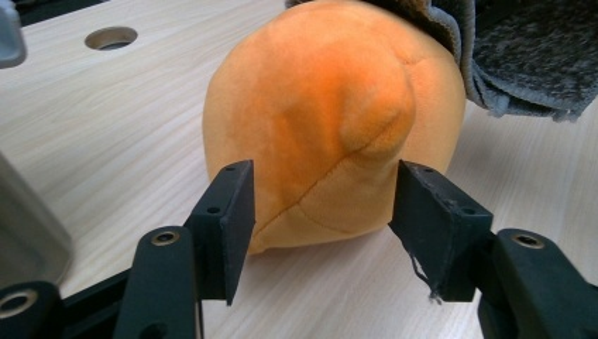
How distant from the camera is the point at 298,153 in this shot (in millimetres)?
125

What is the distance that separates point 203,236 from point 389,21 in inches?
4.40

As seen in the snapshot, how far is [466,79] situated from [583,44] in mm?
49

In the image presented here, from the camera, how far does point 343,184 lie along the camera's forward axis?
0.125 metres

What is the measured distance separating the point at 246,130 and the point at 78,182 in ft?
0.468

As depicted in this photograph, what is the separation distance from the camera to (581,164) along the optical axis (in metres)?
0.228

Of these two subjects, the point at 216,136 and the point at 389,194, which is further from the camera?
the point at 216,136

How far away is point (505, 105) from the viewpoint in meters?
0.157

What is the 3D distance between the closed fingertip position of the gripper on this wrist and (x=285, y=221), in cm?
3.0

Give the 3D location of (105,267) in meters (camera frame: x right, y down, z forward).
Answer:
(-0.102, 0.052, 0.160)

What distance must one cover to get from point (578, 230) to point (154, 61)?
1.165 ft

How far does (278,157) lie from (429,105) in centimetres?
6.6

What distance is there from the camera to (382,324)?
0.151m

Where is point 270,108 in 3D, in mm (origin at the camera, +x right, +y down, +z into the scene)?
(-12, -25, 126)

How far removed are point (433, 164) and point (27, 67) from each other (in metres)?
0.345

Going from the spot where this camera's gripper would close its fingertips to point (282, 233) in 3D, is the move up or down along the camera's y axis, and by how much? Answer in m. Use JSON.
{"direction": "down", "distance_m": 0.022}

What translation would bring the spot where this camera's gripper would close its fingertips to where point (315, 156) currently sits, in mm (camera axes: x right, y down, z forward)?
(-3, -13, 9)

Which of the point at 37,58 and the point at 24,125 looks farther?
the point at 37,58

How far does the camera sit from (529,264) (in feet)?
0.195

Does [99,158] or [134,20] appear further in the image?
[134,20]

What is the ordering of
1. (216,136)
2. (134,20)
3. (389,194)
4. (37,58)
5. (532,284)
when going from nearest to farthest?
(532,284) < (389,194) < (216,136) < (37,58) < (134,20)

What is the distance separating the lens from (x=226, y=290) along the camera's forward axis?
0.247 ft

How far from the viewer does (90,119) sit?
23.2 centimetres

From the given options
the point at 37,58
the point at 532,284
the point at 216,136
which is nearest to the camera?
the point at 532,284

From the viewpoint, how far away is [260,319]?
0.149 m

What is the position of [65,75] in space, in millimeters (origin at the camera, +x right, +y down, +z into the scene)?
(-205, -83, 267)

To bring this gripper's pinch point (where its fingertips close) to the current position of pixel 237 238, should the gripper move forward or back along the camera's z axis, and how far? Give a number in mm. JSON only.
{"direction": "back", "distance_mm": 32}
